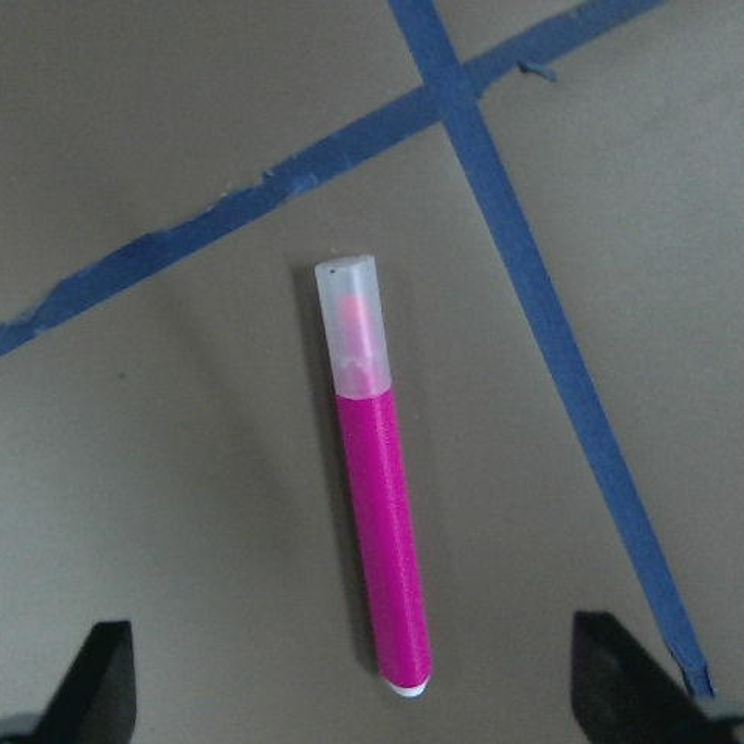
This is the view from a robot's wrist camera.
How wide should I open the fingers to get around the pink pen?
15 mm.
